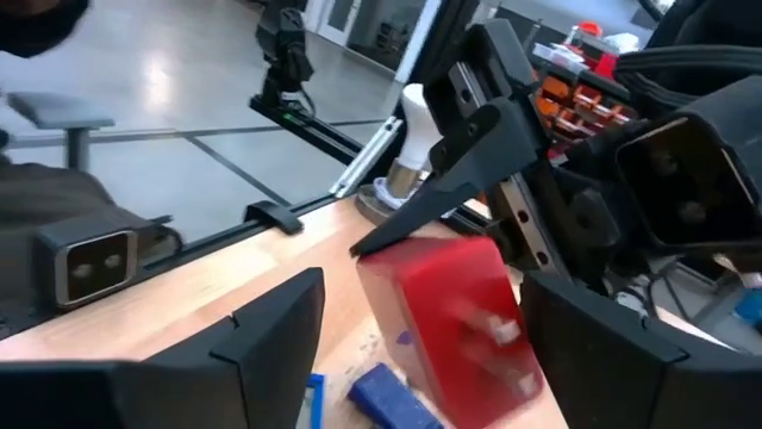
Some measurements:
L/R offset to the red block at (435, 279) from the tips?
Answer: 2 millimeters right
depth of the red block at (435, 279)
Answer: 96 millimeters
